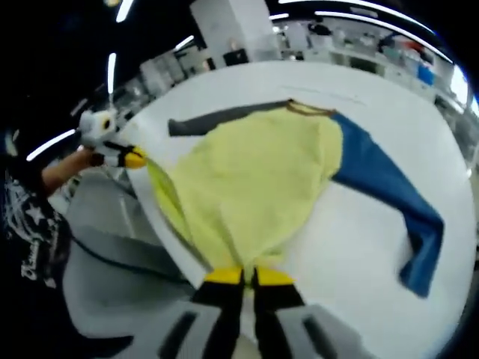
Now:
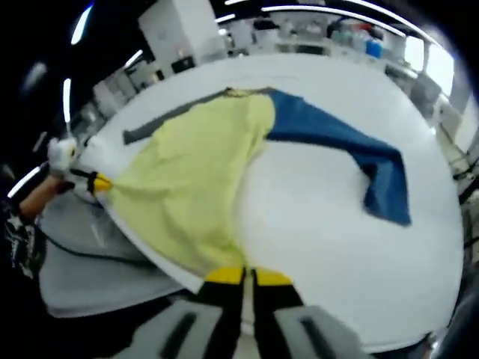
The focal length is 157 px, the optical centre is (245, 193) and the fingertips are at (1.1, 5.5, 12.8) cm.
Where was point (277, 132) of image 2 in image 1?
[343, 175]
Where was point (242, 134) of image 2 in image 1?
[310, 164]
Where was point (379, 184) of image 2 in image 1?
[418, 258]
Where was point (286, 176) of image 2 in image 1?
[343, 230]
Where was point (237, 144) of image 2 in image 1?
[303, 175]
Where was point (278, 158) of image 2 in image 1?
[338, 205]
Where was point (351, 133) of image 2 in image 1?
[409, 191]
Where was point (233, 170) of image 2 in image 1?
[297, 207]
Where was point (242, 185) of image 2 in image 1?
[302, 228]
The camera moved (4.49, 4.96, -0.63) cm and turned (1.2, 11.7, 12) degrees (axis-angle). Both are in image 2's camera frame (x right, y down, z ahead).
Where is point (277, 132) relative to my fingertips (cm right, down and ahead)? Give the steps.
In image 1: (343, 175)
Lens distortion: significant, but it mostly cancels in the depth
Without the rotation = (343, 175) rotated by (-1.2, -11.7, -12) degrees = (298, 165)
Parallax in y = 165 - 132 = 33 px
Pixels from centre = 165 - 193 = -28 px
Depth = (focal length × move down - pixels from centre × move ahead) / parallax = (157 × 4.96 - (-28) × (-0.63)) / 33 = (778.72 - 17.64) / 33 = 761.08 / 33 = 23.1 cm
Right of the camera ≈ 5.0 cm
Down from the camera ≈ -9.6 cm
From the fingertips = (right, down, depth) - fingertips = (5.0, -9.6, 23.1) - (1.1, 5.5, 12.8) = (3.9, -15.1, 10.3) cm
Would the fingertips close on that exact spot? no
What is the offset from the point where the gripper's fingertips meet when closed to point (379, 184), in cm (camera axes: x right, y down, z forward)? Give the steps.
In image 1: (418, 258)
Lens distortion: too large to triangulate
Depth by eye ≈ 14.1 cm
Right of the camera ≈ 16.3 cm
Down from the camera ≈ -1.1 cm
From the fingertips = (right, down, depth) - fingertips = (16.3, -1.1, 14.1) - (1.1, 5.5, 12.8) = (15.2, -6.6, 1.3) cm
Would the fingertips close on that exact spot? no
